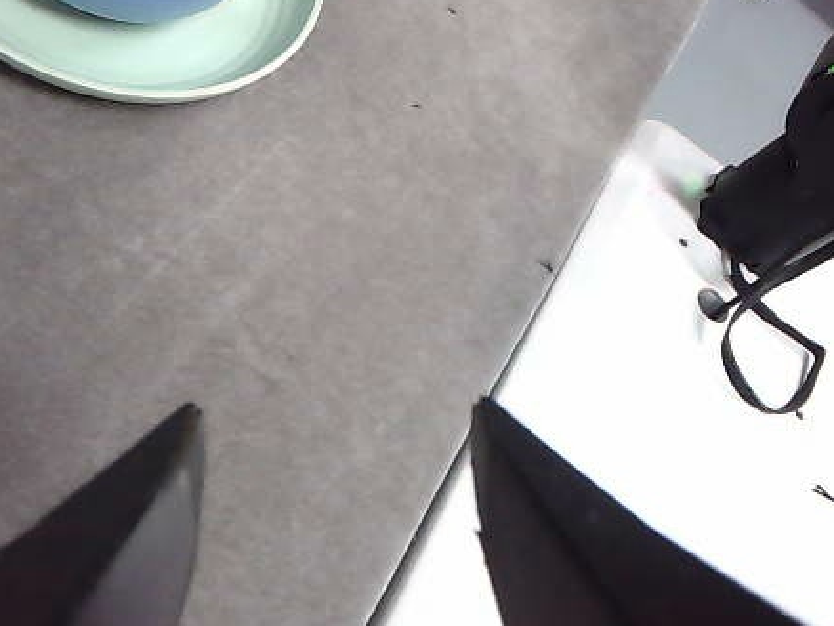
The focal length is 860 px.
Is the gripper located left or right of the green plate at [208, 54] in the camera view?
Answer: right
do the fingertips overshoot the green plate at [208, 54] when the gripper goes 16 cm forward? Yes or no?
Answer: no
